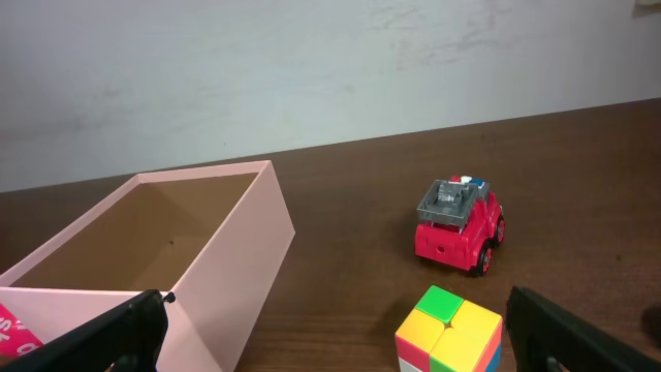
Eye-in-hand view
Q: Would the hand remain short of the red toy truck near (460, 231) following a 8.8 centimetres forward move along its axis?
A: yep
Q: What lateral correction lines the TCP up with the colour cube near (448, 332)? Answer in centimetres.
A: right by 7.5 centimetres
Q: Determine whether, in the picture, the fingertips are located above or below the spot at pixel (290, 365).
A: above
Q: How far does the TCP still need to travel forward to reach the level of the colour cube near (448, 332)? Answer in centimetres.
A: 7.9 centimetres
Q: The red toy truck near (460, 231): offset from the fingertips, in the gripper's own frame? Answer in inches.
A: right by 4.4 inches, down by 3.2 inches, forward by 6.7 inches
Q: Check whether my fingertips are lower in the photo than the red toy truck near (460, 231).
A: yep
